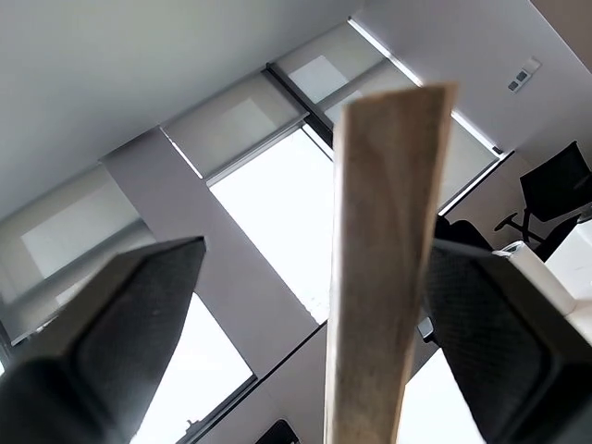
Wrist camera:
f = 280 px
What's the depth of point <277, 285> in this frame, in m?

About 1.81 meters.

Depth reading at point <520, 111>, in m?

It's roughly 2.09 meters from the lens.

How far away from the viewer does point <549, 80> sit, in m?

It's roughly 1.82 meters from the lens.

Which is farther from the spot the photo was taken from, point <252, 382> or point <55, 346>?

It would be point <252, 382>.

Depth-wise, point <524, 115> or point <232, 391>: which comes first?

Point <232, 391> is closer to the camera.

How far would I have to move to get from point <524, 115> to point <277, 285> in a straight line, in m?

My estimate is 2.20 meters.

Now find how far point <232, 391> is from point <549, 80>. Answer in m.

Estimated: 2.84 meters.

